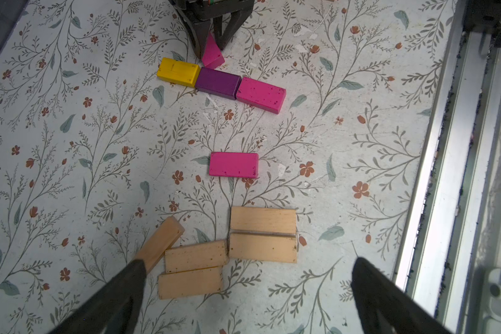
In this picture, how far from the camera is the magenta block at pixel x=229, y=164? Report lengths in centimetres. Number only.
25.8
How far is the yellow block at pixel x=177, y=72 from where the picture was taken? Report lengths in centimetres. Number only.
29.7
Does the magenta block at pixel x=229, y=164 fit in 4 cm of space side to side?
Yep.
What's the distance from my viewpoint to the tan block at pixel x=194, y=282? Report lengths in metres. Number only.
0.239
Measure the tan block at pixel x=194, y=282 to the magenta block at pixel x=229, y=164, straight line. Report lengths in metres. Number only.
0.132
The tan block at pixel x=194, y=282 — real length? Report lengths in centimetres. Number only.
7.8
